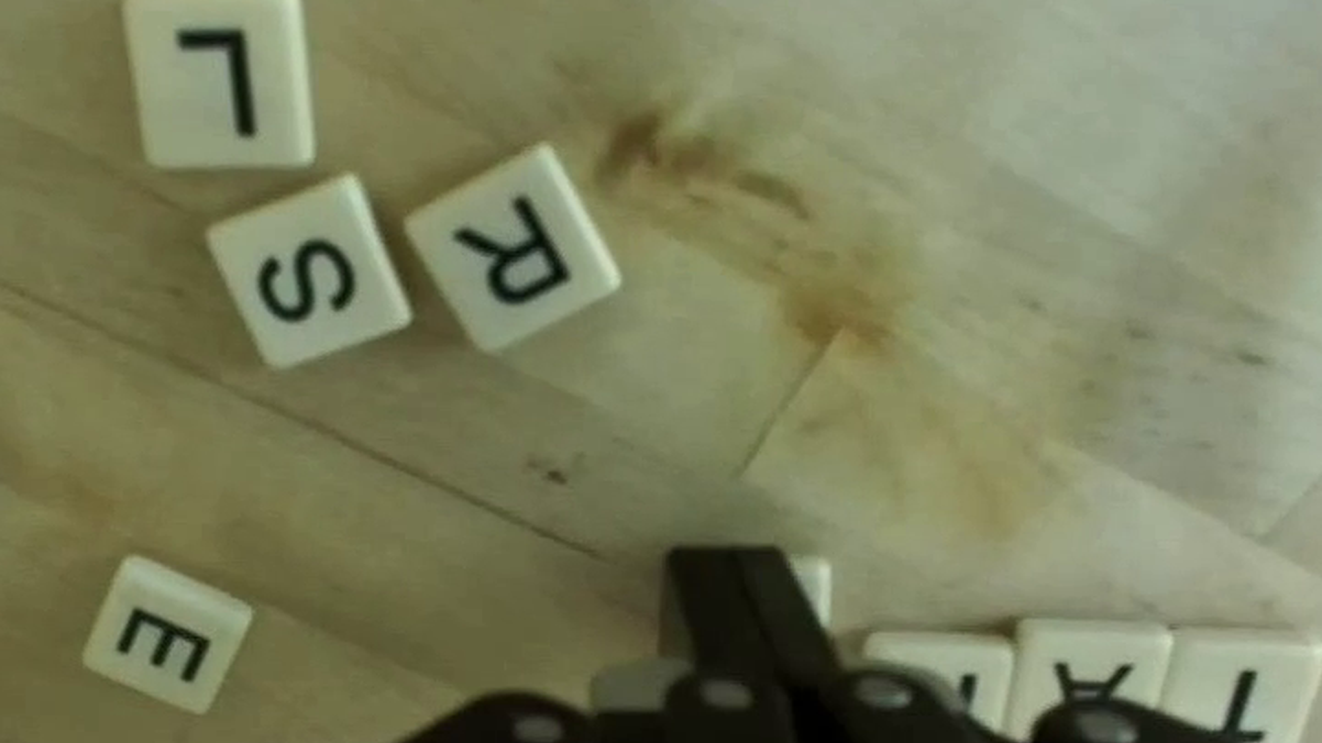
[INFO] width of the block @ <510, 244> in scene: 2 centimeters
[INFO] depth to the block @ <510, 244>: 15 centimeters
